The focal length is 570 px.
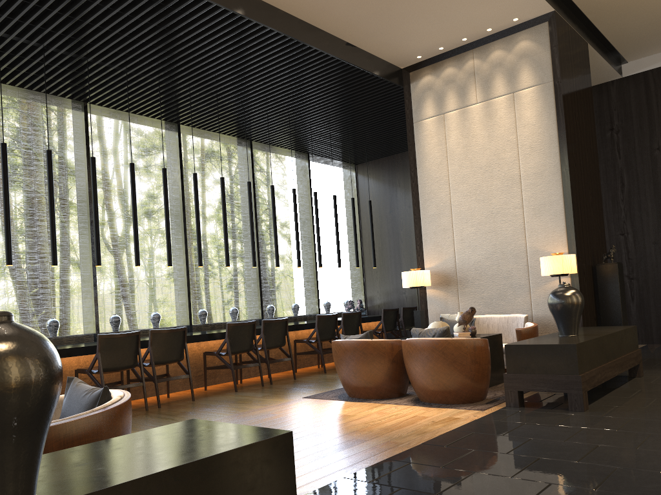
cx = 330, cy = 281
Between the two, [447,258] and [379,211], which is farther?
[379,211]

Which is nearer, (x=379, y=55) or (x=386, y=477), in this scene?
(x=386, y=477)

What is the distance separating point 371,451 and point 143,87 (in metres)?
5.89

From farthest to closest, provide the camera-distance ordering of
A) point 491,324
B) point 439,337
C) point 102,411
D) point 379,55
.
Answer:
point 379,55 → point 491,324 → point 439,337 → point 102,411

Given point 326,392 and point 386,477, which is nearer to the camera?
point 386,477

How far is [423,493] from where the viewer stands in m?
2.77

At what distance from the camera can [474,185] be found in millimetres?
7339

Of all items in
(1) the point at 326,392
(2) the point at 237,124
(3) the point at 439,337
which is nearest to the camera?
(3) the point at 439,337

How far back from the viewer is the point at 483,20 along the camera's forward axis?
6772mm

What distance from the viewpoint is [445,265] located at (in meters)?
7.62

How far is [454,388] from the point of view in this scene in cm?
494

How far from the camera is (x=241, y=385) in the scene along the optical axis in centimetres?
731

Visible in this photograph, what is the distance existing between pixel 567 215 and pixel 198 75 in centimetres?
480

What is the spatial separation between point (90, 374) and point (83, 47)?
12.6 feet

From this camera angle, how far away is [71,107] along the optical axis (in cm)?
790

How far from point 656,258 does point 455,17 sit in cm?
489

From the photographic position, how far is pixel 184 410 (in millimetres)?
5734

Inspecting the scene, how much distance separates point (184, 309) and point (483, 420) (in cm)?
573

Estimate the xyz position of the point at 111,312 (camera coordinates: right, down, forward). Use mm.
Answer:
(-3028, 438, 7897)

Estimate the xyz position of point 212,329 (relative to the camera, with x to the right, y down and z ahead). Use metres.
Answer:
(-1.90, 0.78, 9.19)

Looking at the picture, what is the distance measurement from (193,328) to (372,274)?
4.49 m

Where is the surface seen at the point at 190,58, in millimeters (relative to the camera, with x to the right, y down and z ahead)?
(-1668, -2645, 6787)

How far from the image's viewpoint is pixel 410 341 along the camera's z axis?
5.07 metres
